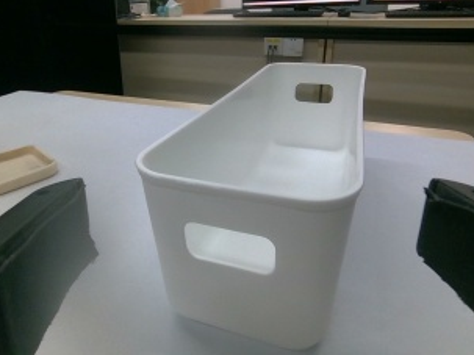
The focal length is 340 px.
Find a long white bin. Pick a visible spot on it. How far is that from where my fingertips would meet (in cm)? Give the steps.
Where the fingertips would meet: at (248, 192), depth ≈ 11.2 cm
Long white bin: at (258, 191), depth ≈ 12.8 cm
Ahead = object depth - fingertip depth = 12.8 - 11.2 = 1.6 cm
Right of the fingertips ≈ 0.5 cm
Down from the fingertips ≈ 0.1 cm
Straight-line distance = sqrt(ahead^2 + right^2 + down^2) = sqrt(1.6^2 + 0.5^2 + 0.1^2) = 1.7 cm
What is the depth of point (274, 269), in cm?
14.7
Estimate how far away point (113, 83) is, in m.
1.49
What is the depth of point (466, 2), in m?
1.40
